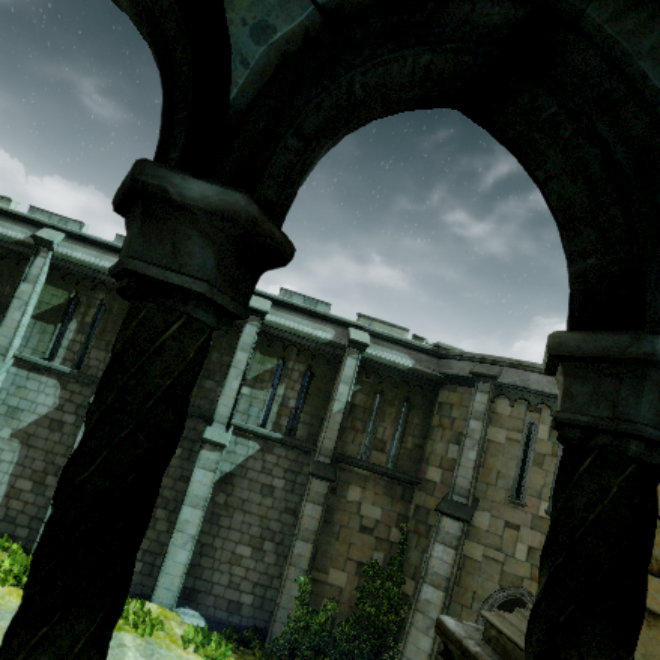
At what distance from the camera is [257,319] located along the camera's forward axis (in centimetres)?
1617

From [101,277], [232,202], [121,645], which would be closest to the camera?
[232,202]

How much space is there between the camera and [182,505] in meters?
14.5

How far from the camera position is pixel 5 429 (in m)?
14.2

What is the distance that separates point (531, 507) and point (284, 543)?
24.6 ft

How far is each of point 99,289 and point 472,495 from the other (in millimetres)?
13686

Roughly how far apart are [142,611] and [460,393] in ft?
38.1

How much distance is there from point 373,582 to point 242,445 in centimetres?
593

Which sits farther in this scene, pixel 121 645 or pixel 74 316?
pixel 74 316

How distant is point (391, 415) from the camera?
17215mm

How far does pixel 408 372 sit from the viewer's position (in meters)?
17.3

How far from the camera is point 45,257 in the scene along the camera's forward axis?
14908mm

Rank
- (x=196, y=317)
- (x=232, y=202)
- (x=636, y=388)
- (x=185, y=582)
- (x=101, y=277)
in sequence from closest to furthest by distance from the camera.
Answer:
(x=232, y=202) < (x=196, y=317) < (x=636, y=388) < (x=185, y=582) < (x=101, y=277)

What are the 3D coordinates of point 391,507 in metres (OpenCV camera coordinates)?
(1.94, 5.90, 16.65)

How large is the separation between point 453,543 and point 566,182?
51.3 feet

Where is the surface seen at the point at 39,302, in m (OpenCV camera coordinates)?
(-9.76, -0.90, 15.09)

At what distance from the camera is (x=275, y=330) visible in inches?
649

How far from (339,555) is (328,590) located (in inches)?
41.3

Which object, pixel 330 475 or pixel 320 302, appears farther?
pixel 320 302

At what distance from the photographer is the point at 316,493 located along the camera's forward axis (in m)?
15.6

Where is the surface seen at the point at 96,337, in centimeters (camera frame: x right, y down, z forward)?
(-784, 26, 1533)

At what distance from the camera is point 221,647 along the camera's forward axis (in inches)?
517

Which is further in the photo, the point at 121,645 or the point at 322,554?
the point at 322,554
